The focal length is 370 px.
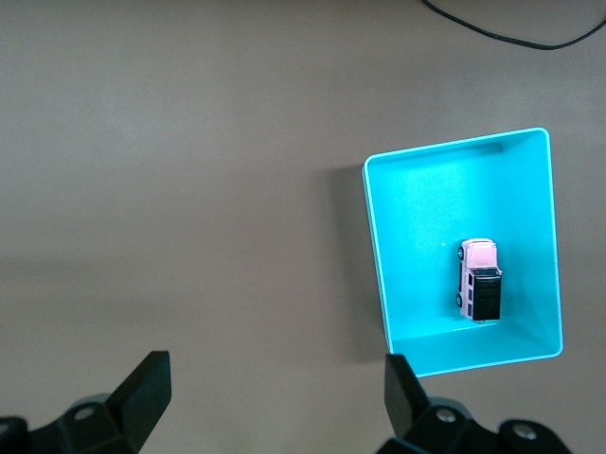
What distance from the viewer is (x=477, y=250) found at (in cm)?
53.4

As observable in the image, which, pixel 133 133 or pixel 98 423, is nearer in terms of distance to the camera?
pixel 98 423

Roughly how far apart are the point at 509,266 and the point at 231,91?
1.632 feet

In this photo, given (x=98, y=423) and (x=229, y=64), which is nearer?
(x=98, y=423)

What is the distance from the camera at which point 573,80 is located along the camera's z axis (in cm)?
54.0

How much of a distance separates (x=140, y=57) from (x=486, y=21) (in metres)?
0.51

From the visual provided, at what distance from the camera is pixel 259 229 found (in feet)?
1.86

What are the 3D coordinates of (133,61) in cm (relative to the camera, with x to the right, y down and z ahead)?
(-25.1, -24.6, 53.2)

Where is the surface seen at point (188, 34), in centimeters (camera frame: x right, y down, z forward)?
(-16.9, -28.2, 52.7)

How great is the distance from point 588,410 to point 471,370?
0.20m

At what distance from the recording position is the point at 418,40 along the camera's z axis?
0.54m

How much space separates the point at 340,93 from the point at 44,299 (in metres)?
0.57

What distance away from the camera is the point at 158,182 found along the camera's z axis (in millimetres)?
555

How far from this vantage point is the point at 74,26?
0.53 m

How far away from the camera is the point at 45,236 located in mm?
567

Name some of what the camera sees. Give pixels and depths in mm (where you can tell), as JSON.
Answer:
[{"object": "turquoise bin", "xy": [378, 248]}, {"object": "pink jeep toy", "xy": [479, 279], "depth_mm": 518}]

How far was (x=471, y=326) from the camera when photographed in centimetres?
58.5
